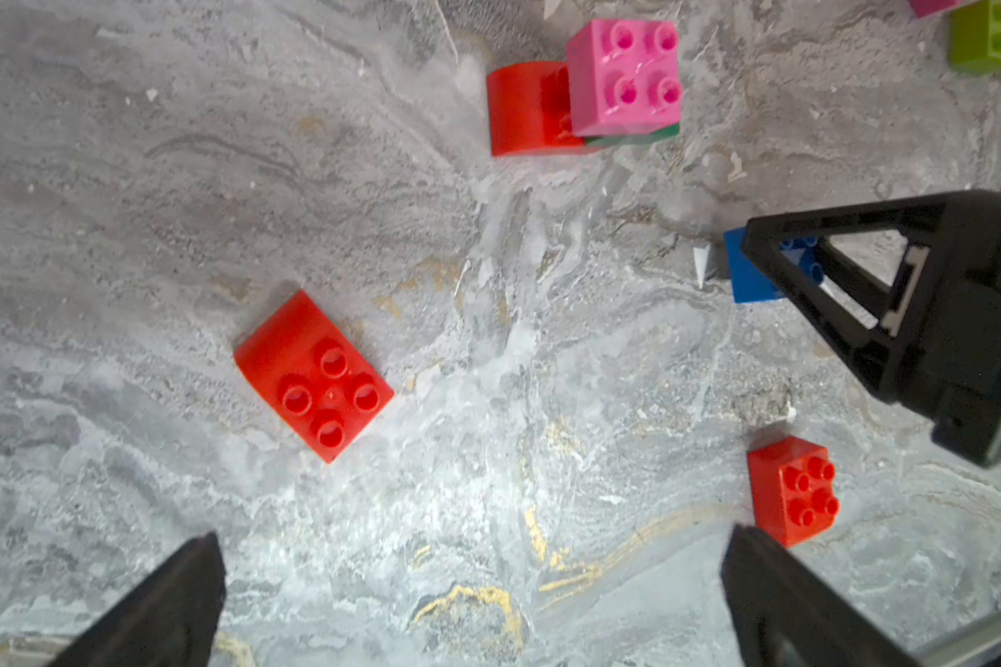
(1) Which direction, right or left in the image, do you nudge the small red studded plastic brick at (304, 369) to move it nearer the pink brick at (619, 53)?
(1) right
(2) left
Solution: 1
(2) If the pink brick at (619, 53) is pushed straight away from the small red studded plastic brick at (304, 369), which way does the pink brick at (619, 53) slide in the image, right or left?
(1) left
(2) right
Solution: 2
